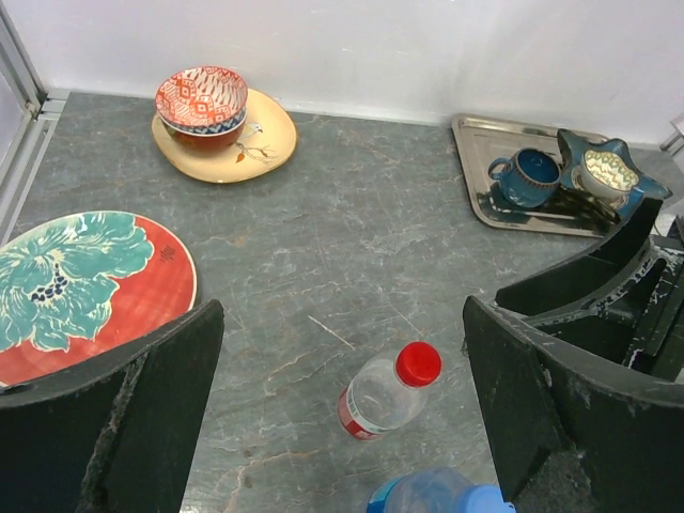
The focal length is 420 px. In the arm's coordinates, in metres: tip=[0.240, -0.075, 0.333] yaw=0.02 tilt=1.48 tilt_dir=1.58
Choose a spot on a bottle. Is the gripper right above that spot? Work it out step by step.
Bottle: at (386, 395)
Going straight down, the gripper lands at: (284, 459)
Offset right in the image: about 0.069 m
Offset up in the image: about 0.029 m
Image right, in the arm's axes = (cos(yaw), sin(yaw)) = (cos(0.02), sin(0.02)) = (1.000, 0.020)
Image up, in the arm's axes = (-sin(yaw), cos(yaw)) = (-0.020, 1.000)
Move = offset right * image right + offset up * image up = 0.069 * (1.000, 0.020) + 0.029 * (-0.020, 1.000) = (0.068, 0.030) m
New position = tip + move = (0.240, -0.075) + (0.068, 0.030) = (0.308, -0.045) m
Distance to move = sqrt(0.068^2 + 0.030^2) = 0.074 m
Lined up (within 0.02 m)? 0.074 >= 0.02, so no
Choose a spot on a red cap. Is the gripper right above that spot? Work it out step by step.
Red cap: at (419, 362)
Going straight down, the gripper lands at: (284, 459)
Offset right in the image: about 0.083 m
Offset up in the image: about 0.041 m
Image right, in the arm's axes = (cos(yaw), sin(yaw)) = (cos(0.02), sin(0.02)) = (1.000, 0.020)
Image up, in the arm's axes = (-sin(yaw), cos(yaw)) = (-0.020, 1.000)
Move = offset right * image right + offset up * image up = 0.083 * (1.000, 0.020) + 0.041 * (-0.020, 1.000) = (0.082, 0.043) m
New position = tip + move = (0.240, -0.075) + (0.082, 0.043) = (0.322, -0.032) m
Distance to move = sqrt(0.082^2 + 0.043^2) = 0.093 m
Lined up (within 0.02 m)? 0.093 >= 0.02, so no
